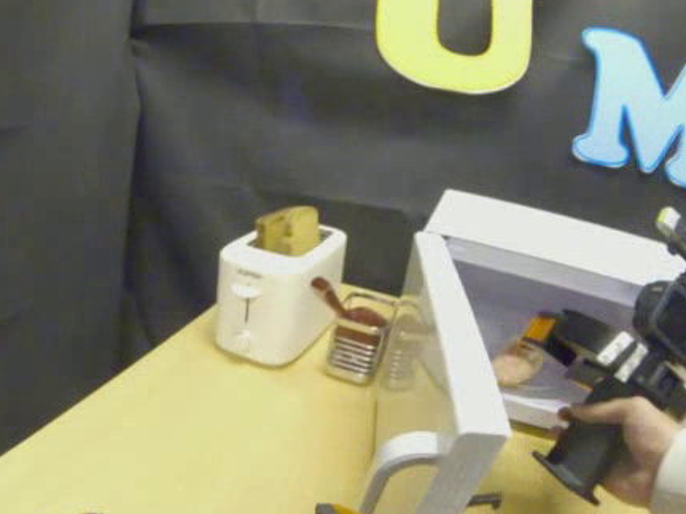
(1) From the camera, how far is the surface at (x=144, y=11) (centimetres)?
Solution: Around 92.9 cm.
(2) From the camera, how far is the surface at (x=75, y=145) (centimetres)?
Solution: Around 83.8 cm.
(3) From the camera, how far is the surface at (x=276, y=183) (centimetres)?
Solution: Around 104.4 cm.
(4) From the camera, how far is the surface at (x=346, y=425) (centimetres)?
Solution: Around 61.6 cm.
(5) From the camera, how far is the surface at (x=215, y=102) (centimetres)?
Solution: Around 100.1 cm.
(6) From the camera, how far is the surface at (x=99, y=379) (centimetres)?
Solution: Around 103.6 cm.
